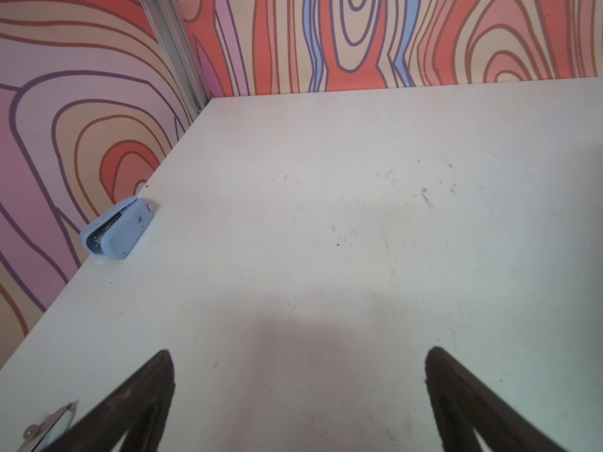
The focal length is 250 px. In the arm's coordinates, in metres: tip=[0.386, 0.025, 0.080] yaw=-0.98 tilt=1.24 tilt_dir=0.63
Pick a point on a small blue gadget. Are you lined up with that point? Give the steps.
Small blue gadget: at (116, 230)
Where the gripper would land if lowered vertically: (308, 405)
Gap right in the picture ≈ -0.160 m
Gap up in the picture ≈ 0.118 m
Picture right, in the arm's axes = (cos(yaw), sin(yaw)) = (cos(-0.98), sin(-0.98)) = (0.557, -0.830)
Picture up, in the arm's axes = (-sin(yaw), cos(yaw)) = (0.830, 0.557)
Move = gap right × picture right + gap up × picture up = -0.160 × (0.557, -0.830) + 0.118 × (0.830, 0.557) = (0.009, 0.199) m
Target = tip + move = (0.386, 0.025) + (0.009, 0.199) = (0.395, 0.224) m
Distance to move = √(0.009² + 0.199²) = 0.199 m
Lined up (within 0.02 m)? 0.199 ≥ 0.02, so no
